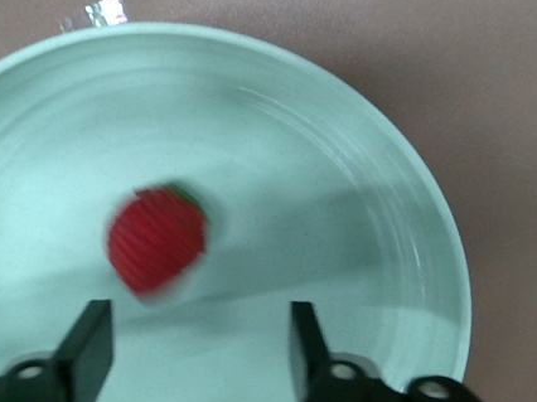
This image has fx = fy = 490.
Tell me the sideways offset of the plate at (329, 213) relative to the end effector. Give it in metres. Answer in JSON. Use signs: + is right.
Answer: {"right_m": 0.04}
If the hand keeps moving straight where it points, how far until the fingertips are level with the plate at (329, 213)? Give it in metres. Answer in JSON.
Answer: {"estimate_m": 0.01}
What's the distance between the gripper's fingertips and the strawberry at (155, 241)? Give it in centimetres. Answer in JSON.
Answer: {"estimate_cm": 3}
